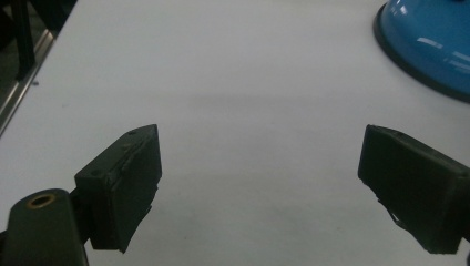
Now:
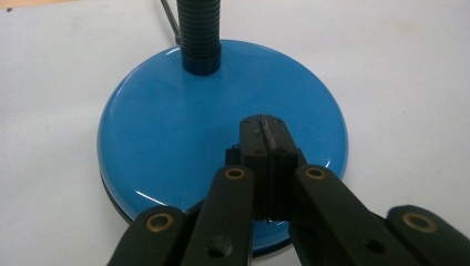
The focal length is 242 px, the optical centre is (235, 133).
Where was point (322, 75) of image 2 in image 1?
out of view
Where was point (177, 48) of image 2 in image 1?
out of view
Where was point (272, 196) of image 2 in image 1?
out of view
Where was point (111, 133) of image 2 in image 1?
[398, 24]
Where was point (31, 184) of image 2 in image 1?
[332, 46]
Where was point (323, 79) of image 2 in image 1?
out of view
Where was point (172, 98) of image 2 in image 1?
[431, 15]
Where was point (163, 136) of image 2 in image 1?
[432, 32]
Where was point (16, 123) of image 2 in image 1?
[309, 16]
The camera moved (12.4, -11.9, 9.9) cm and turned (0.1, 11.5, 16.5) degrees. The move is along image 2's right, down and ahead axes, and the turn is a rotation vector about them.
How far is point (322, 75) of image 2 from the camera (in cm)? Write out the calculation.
Same point in image 1: out of view, so can't triangulate
Estimated depth ~ 18.8 cm
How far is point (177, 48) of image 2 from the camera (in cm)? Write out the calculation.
Same point in image 1: out of view, so can't triangulate
Estimated depth ~ 15.7 cm
